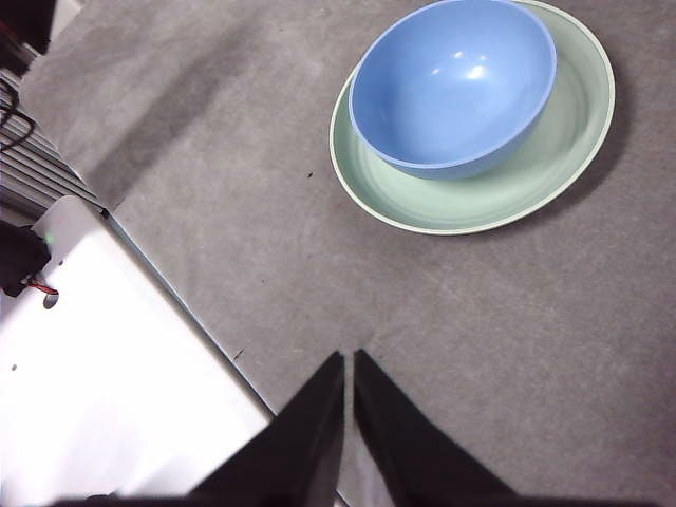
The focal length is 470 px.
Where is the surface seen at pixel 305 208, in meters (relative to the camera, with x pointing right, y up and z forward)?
(-0.034, 0.036, 0.394)

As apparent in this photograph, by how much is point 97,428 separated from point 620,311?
39.2 centimetres

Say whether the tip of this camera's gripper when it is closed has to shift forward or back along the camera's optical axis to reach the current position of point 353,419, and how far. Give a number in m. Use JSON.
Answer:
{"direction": "forward", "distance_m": 0.193}

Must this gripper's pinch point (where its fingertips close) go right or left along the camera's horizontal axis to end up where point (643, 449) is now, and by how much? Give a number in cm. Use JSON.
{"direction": "right", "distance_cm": 15.7}

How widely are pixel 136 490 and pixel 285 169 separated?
10.88 inches

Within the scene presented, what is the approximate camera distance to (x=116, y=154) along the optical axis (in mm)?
509

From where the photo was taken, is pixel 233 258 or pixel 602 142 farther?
pixel 233 258

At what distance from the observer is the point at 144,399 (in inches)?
14.98

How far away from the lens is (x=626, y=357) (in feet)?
0.891

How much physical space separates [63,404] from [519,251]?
391mm

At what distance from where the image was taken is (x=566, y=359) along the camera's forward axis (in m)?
0.282

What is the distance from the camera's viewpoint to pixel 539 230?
31.7cm

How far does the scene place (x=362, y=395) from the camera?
97 millimetres

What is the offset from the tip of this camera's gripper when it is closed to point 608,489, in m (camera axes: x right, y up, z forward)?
(0.139, -0.097, 0.130)

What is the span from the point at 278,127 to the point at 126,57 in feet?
0.871

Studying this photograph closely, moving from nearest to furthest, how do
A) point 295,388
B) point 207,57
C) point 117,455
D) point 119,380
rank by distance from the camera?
point 295,388 → point 117,455 → point 119,380 → point 207,57

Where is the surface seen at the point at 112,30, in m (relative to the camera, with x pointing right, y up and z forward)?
(-0.295, 0.280, 0.602)

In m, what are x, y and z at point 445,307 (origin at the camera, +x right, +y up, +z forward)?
(0.067, -0.038, 0.321)

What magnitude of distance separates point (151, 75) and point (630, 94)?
472 millimetres

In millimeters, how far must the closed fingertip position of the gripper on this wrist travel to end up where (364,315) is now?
218

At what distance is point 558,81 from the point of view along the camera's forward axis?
34.8cm

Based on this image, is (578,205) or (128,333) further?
(128,333)

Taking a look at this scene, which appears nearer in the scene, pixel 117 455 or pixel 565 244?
pixel 565 244

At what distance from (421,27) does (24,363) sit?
455 mm

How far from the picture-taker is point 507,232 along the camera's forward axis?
32.4 centimetres

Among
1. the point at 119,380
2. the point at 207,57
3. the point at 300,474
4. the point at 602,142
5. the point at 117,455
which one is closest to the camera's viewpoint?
the point at 300,474

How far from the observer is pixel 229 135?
45.7 cm
